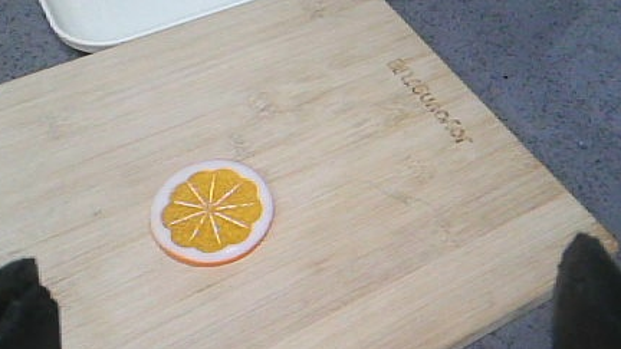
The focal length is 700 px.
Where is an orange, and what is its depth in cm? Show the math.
Location: (213, 208)
Edge pixels: (151, 212), (272, 212)
Size in the image = 272 − 151 = 121 px
Real size ≈ 5.6 cm
Depth = focal length × real size ÷ size in the image = 700 × 5.6 ÷ 121 = 32.4 cm
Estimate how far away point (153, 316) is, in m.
0.300
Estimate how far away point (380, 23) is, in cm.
42.0
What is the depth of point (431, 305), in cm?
30.7
